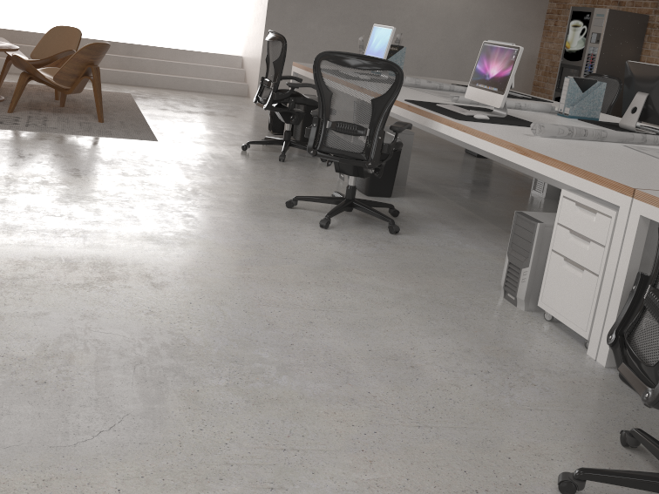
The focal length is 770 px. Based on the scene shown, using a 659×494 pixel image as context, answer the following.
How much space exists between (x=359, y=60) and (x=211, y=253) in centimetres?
151

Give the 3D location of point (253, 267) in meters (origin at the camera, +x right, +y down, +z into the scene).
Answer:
(-0.39, 0.10, 3.92)

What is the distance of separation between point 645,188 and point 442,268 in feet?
4.50

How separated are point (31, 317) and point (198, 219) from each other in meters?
1.68

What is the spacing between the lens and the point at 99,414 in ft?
7.98

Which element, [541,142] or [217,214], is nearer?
[541,142]

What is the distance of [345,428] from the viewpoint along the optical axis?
2.57 metres

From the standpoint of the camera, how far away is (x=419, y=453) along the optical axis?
249 centimetres

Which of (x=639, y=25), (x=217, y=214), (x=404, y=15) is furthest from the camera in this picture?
(x=404, y=15)

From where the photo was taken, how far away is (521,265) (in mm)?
3857

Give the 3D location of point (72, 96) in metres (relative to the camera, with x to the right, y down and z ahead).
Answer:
(-2.89, -1.69, 8.52)

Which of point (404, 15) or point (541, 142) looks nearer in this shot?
point (541, 142)

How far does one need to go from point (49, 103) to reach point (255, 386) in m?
6.08

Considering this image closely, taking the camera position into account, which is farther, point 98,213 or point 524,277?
point 98,213

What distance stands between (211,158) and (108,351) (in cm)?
370

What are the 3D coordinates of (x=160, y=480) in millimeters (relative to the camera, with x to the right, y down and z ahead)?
(-461, 634, 2166)

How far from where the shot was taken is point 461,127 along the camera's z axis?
4.51 metres

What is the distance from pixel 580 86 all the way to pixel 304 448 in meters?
4.42

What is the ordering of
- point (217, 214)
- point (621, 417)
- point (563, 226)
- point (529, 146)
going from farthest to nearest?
point (217, 214), point (529, 146), point (563, 226), point (621, 417)

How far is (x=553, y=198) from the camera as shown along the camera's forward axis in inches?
265

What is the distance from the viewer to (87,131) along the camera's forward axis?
6.67m

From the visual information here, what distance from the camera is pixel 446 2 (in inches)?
422

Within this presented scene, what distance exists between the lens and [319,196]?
5.12 metres
